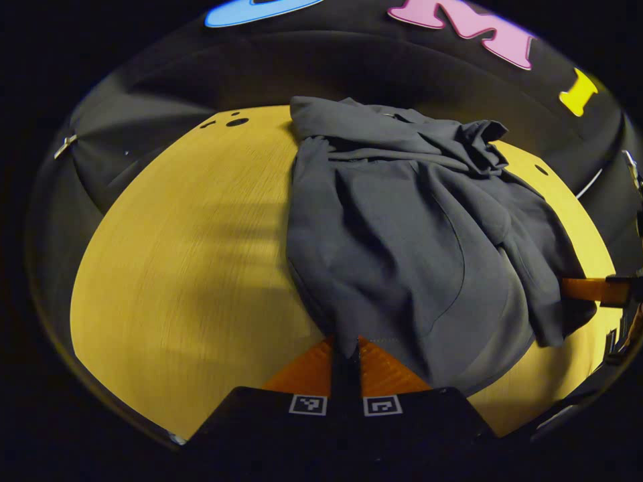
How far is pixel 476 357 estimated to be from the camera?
0.10m

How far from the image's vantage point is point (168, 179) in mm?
279

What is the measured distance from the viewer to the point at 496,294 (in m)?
0.12

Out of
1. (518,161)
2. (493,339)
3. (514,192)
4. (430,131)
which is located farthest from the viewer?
(518,161)

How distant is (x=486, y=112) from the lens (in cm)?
34.0

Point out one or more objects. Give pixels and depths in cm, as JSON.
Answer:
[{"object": "wooden table", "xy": [187, 268], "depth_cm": 17.4}, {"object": "dark grey garment", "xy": [414, 227], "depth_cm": 16.5}]

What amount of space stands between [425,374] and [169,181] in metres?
0.41

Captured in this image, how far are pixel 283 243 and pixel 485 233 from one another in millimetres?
183

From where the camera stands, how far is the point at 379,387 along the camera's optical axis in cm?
7.2

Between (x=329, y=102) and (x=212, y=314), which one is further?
(x=329, y=102)

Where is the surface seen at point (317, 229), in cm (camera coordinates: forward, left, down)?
(17.2, 0.3, -1.0)

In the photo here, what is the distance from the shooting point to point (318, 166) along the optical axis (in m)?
0.22

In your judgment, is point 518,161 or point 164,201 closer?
point 164,201

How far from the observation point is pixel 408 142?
0.25m

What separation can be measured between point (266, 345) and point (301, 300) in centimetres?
4.6

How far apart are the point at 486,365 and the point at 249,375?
172mm

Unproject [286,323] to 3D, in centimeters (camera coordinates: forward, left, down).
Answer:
(14.2, 2.6, 6.7)

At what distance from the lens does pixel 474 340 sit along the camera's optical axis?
4.31 inches
